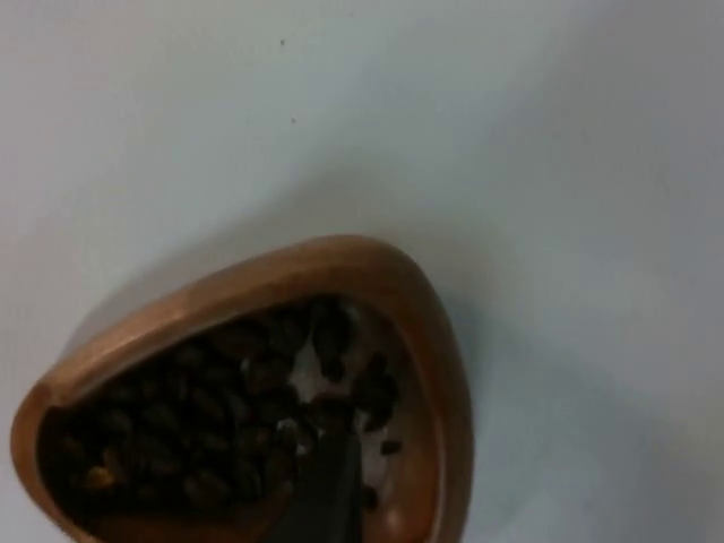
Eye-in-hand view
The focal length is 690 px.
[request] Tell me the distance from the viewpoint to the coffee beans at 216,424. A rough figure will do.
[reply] Depth: 0.15 meters.
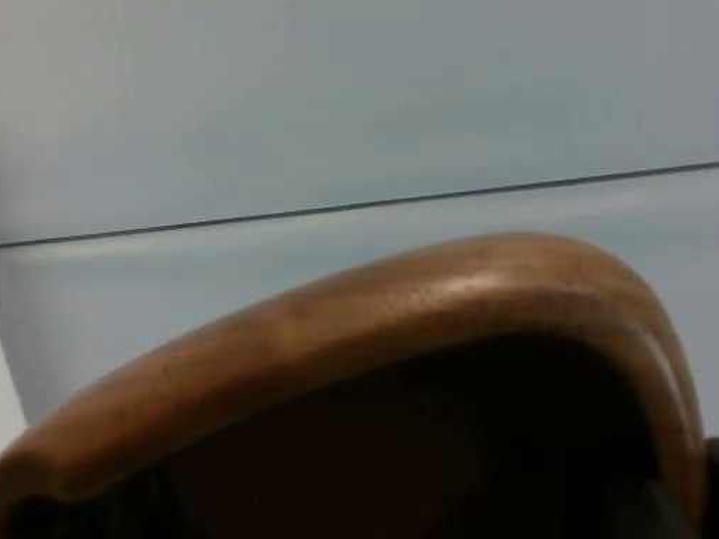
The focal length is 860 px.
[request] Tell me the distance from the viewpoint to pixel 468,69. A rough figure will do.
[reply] Depth: 0.48 meters.
